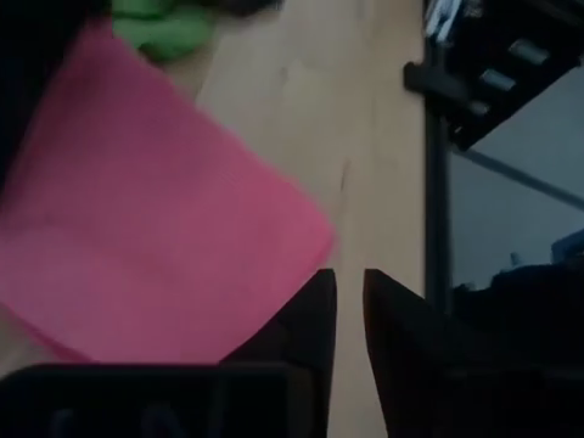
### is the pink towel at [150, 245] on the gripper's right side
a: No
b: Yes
a

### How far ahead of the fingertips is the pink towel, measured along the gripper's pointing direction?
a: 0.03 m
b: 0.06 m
a

